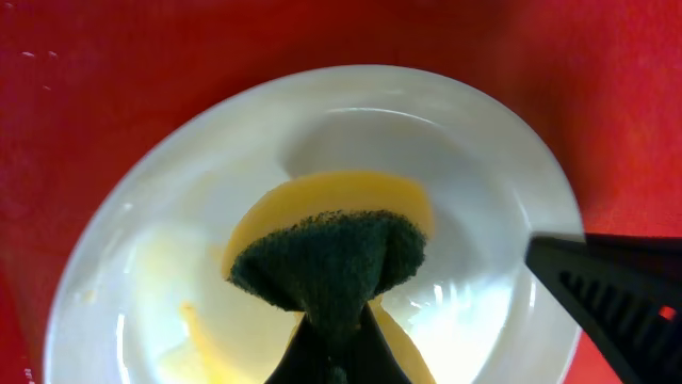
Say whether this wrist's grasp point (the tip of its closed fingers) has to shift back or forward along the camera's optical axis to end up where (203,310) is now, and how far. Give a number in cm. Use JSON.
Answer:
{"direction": "forward", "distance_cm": 3.2}

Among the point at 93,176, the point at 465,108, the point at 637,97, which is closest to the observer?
the point at 93,176

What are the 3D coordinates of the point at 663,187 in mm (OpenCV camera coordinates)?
(162, -3, 172)

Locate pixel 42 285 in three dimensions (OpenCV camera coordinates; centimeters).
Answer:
(-9.3, 2.9, 10.6)

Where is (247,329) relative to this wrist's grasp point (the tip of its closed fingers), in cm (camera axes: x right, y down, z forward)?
(-3.5, 1.9, 3.8)

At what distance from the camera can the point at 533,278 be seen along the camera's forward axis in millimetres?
159

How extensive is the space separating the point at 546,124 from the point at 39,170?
181 mm

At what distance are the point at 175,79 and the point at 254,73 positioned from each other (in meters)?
0.02

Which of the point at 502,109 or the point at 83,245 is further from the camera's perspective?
the point at 502,109

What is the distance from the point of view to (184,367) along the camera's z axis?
0.424 ft

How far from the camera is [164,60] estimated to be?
10.3 centimetres

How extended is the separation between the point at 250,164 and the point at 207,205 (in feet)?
0.07

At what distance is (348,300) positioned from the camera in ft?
0.26

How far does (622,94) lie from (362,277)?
154mm

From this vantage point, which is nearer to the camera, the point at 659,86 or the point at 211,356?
the point at 211,356

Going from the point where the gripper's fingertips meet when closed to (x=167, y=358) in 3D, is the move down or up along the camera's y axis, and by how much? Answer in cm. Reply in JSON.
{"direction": "down", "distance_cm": 2.8}

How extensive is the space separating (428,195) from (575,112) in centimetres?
7.6

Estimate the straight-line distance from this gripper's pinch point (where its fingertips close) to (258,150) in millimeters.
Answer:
59

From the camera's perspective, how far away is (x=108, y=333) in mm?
117

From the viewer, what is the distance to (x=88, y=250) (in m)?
0.11

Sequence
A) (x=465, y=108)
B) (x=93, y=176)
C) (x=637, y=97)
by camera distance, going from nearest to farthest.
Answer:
1. (x=93, y=176)
2. (x=465, y=108)
3. (x=637, y=97)

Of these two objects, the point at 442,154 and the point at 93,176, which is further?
the point at 442,154

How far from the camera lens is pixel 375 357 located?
2.53 inches

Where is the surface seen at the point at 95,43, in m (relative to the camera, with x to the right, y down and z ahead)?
(-0.070, -0.043, 0.097)

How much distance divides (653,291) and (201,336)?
15.4 centimetres

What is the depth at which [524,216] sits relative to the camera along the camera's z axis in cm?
14.9

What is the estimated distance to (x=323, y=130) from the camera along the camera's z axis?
121 millimetres
